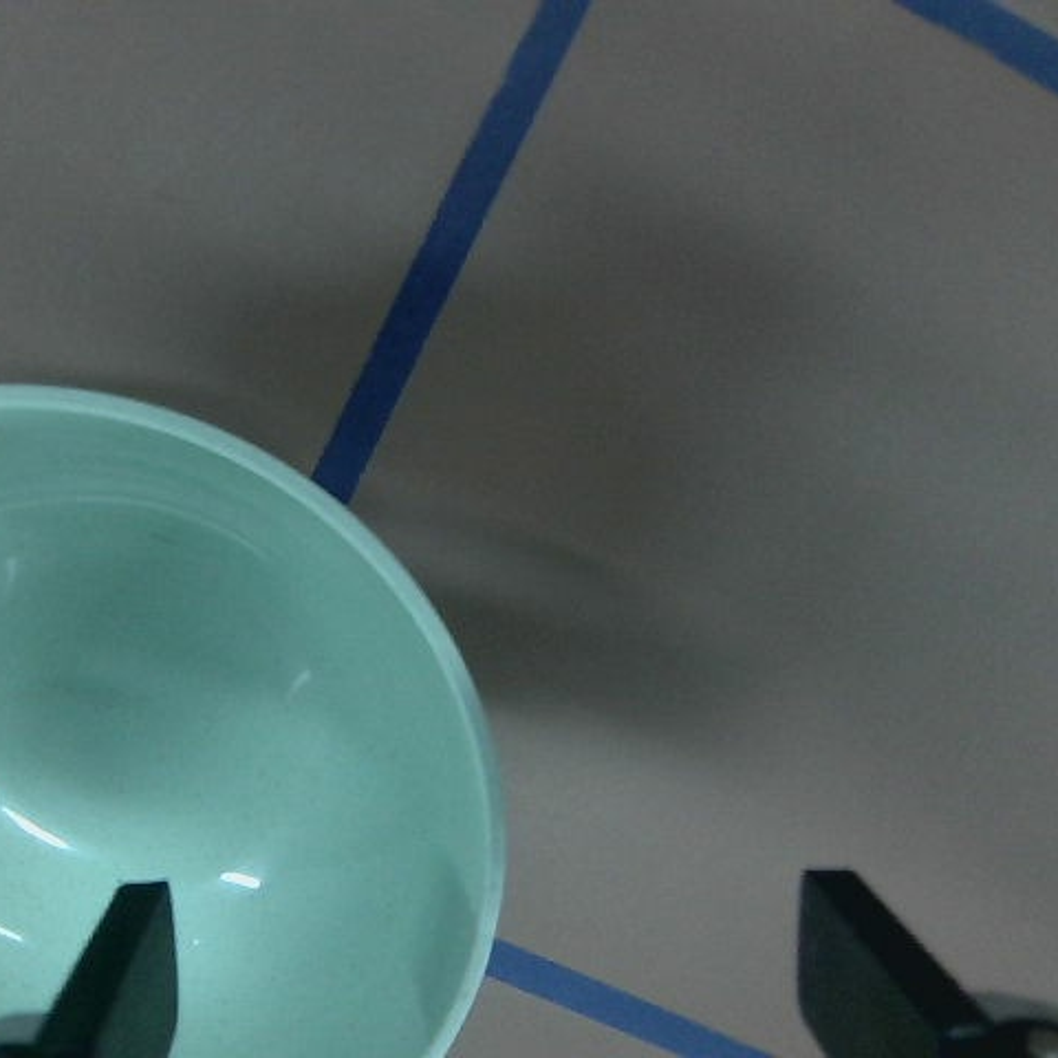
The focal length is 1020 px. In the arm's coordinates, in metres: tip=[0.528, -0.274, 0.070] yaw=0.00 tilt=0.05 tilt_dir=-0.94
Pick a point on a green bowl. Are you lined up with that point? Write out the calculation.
Green bowl: pixel (38, 649)
Going straight down, the gripper lands at: (449, 741)
Gap right in the picture ~ -0.085 m
Gap up in the picture ~ 0.028 m
Picture right, in the arm's axes = (cos(yaw), sin(yaw)) = (cos(0.00), sin(0.00)) = (1.000, 0.000)
Picture up, in the arm's axes = (-sin(yaw), cos(yaw)) = (0.000, 1.000)
Move = gap right * picture right + gap up * picture up = -0.085 * (1.000, 0.000) + 0.028 * (0.000, 1.000) = (-0.085, 0.028) m
New position = tip + move = (0.528, -0.274) + (-0.085, 0.028) = (0.443, -0.246) m
Distance to move = sqrt((-0.085)**2 + 0.028**2) = 0.089 m
Lined up (within 0.02 m)? 0.089 >= 0.02, so no
